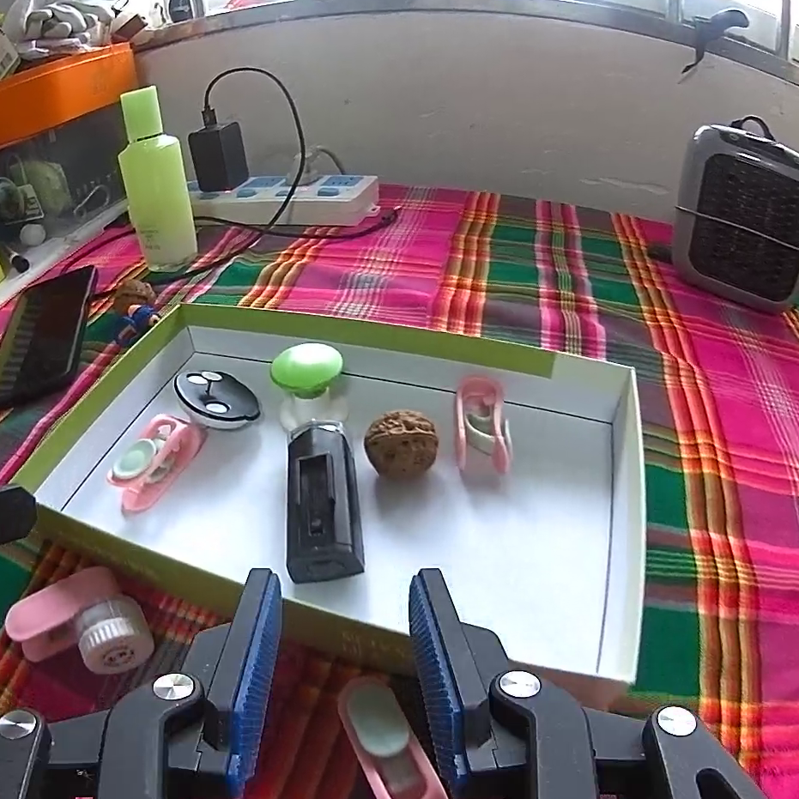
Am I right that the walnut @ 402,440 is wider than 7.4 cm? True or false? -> False
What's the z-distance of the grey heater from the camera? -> Looks like 25.6 cm.
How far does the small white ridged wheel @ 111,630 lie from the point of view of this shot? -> The small white ridged wheel @ 111,630 sits about 15.7 cm away.
